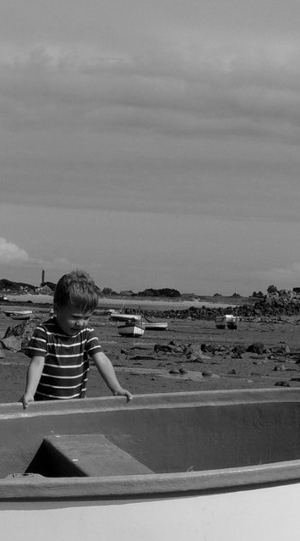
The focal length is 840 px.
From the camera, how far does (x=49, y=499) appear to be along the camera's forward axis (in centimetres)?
428

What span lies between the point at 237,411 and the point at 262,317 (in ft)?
128

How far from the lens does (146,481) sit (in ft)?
14.3

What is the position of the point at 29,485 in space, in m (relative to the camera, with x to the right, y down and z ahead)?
(-0.62, 1.09, 4.25)

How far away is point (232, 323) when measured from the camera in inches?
1332

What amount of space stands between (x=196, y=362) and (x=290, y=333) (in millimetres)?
14666

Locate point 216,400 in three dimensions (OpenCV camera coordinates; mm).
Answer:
(560, 1084, 7055)

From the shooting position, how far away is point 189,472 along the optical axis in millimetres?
4467

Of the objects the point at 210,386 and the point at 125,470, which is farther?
the point at 210,386

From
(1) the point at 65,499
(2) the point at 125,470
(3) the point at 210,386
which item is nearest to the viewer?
(1) the point at 65,499

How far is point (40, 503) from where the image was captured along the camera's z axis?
14.1 ft

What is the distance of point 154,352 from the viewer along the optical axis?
19.8 metres

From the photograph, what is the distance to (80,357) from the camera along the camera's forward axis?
6.45 meters

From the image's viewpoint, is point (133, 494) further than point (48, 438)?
No

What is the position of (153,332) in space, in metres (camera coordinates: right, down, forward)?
(0.12, 2.25, 30.69)

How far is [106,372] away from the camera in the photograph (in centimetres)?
647

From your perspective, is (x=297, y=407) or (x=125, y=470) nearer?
(x=125, y=470)

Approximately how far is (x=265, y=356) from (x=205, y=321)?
2223cm

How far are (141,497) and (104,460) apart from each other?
114 centimetres

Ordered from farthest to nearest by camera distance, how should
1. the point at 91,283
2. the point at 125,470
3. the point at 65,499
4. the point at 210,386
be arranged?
the point at 210,386 > the point at 91,283 > the point at 125,470 > the point at 65,499

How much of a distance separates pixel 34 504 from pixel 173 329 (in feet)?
96.0

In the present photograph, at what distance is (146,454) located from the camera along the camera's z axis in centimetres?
676

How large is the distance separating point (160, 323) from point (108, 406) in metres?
24.1
